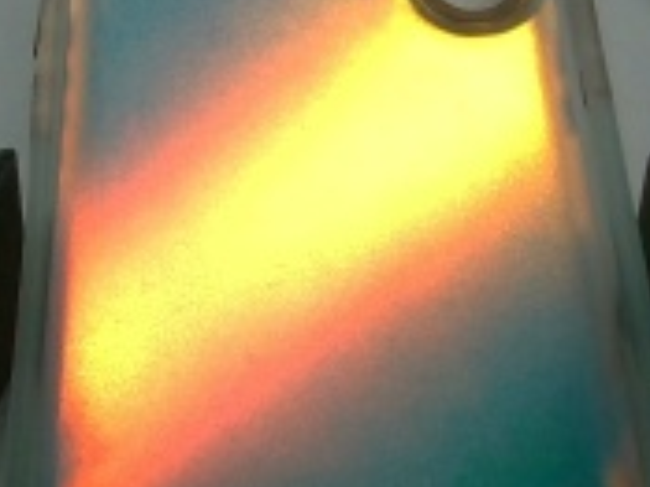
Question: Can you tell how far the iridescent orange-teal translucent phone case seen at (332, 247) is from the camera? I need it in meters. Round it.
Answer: ~0.09 m

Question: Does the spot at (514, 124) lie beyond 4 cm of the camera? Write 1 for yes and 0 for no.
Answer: 1

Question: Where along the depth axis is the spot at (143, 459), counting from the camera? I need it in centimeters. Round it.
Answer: ~8 cm

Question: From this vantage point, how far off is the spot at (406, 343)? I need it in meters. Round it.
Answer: ~0.09 m

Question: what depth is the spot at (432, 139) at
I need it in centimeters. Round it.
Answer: ~9 cm

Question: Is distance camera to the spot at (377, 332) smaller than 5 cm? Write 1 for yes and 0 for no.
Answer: 0

